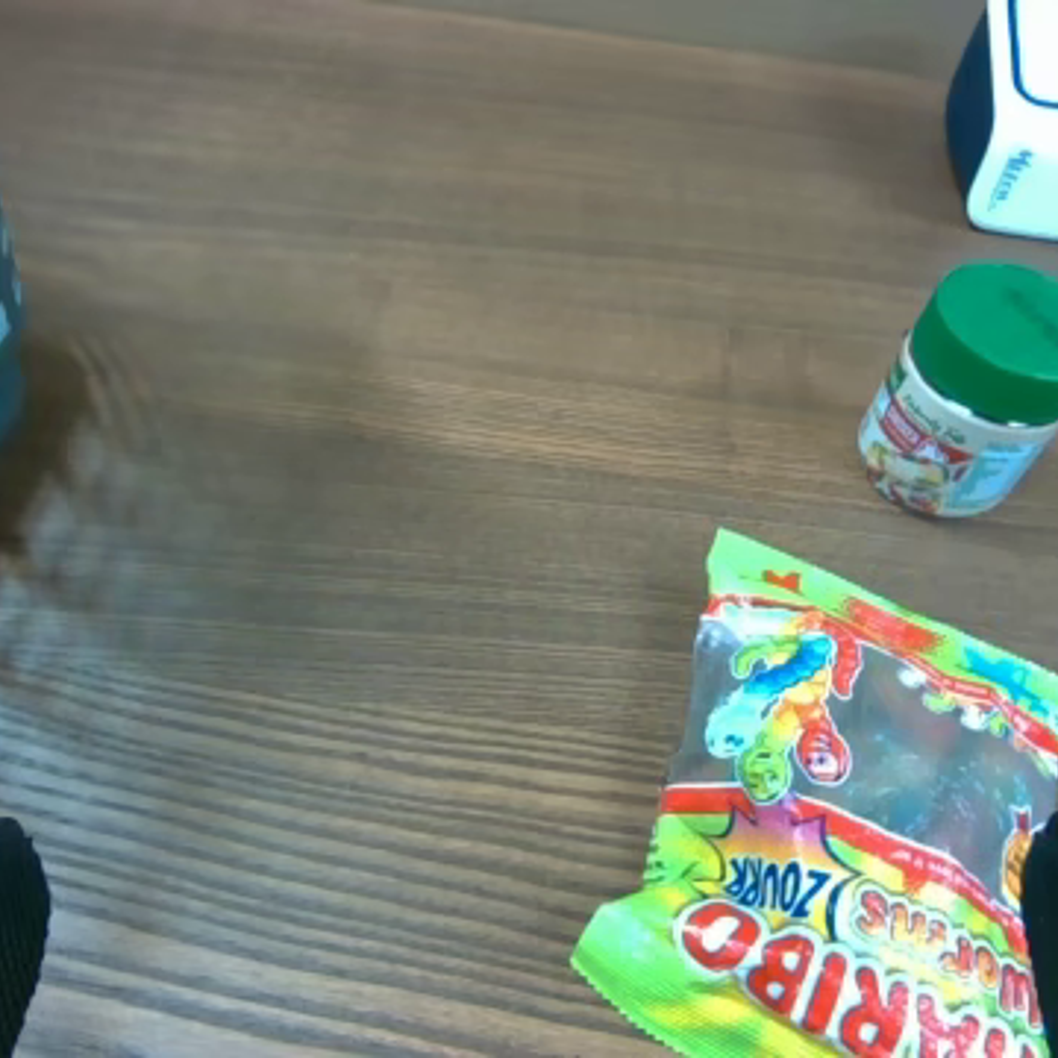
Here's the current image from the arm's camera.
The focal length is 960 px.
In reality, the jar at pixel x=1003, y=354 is 2.5 inches wide.
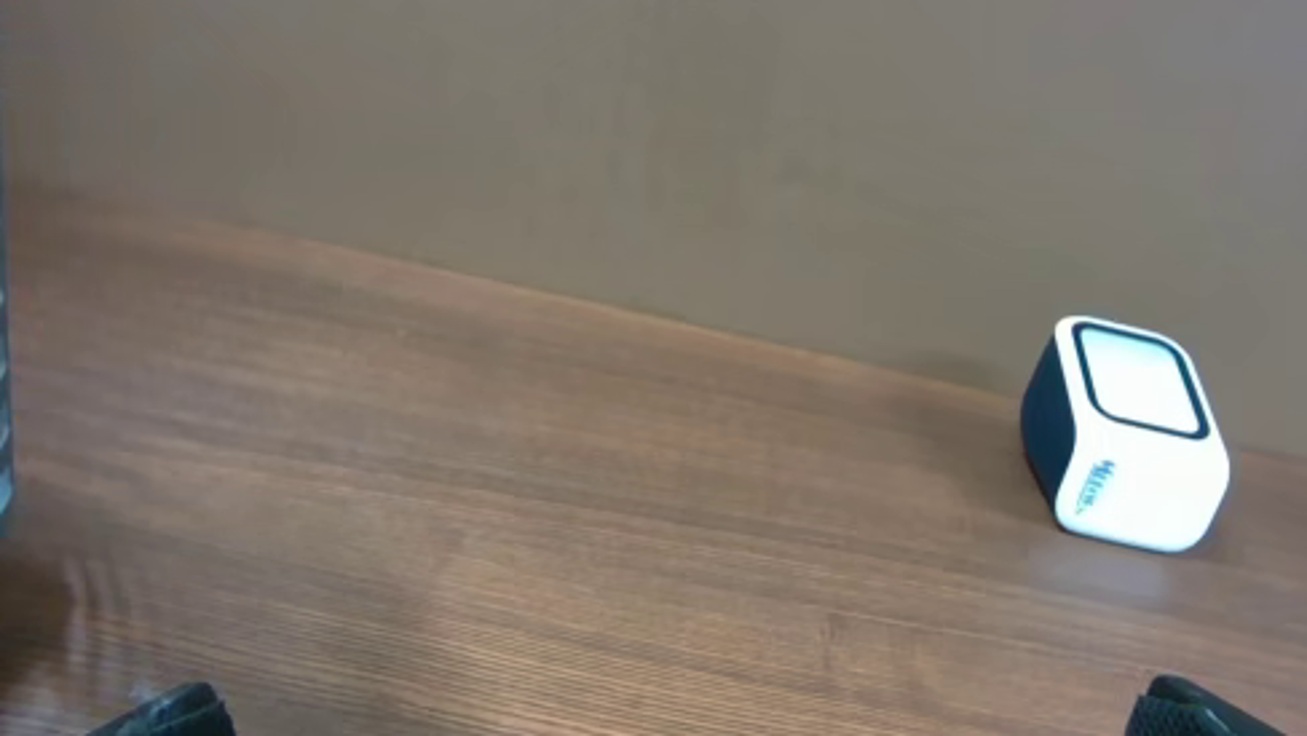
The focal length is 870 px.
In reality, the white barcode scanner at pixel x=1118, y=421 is 4.5 inches wide.
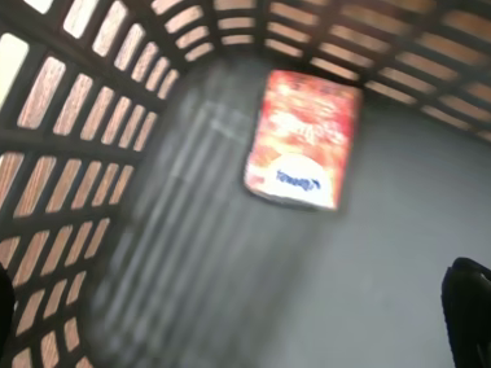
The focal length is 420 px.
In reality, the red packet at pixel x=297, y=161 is 2.2 inches wide.
